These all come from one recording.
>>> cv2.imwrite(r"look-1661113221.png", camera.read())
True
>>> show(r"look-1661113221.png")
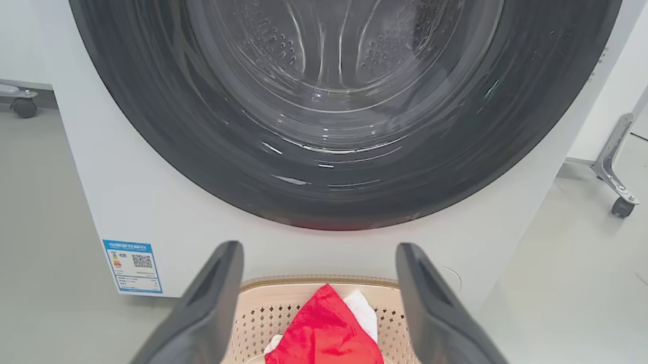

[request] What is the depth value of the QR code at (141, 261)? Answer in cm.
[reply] 51.0
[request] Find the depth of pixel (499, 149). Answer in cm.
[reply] 38.6
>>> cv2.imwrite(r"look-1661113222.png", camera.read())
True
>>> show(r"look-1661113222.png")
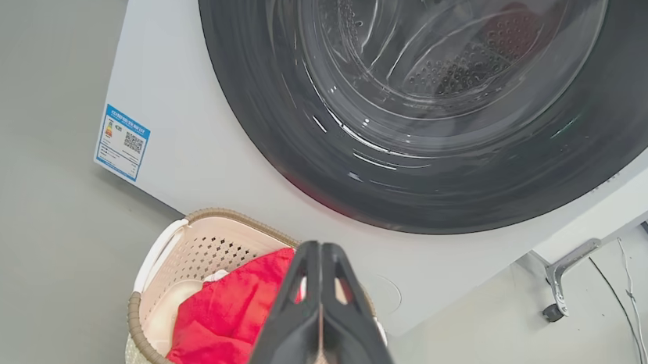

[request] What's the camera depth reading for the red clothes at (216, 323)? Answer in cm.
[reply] 43.7
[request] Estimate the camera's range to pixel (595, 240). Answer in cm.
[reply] 105.7
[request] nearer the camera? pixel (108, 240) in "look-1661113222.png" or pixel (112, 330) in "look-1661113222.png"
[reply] pixel (112, 330) in "look-1661113222.png"
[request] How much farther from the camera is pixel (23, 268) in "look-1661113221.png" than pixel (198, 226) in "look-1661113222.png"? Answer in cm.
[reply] 13.5
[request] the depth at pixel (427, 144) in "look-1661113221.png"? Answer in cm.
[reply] 40.4
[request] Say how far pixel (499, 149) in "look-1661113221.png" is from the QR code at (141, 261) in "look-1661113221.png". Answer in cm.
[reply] 46.1
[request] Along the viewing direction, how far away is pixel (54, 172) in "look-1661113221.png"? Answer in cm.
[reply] 76.7
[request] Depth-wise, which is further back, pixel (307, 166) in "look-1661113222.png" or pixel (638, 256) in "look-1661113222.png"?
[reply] pixel (638, 256) in "look-1661113222.png"
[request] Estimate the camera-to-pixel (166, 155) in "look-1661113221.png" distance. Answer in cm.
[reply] 39.1
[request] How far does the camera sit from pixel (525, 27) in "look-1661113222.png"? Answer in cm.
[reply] 37.7
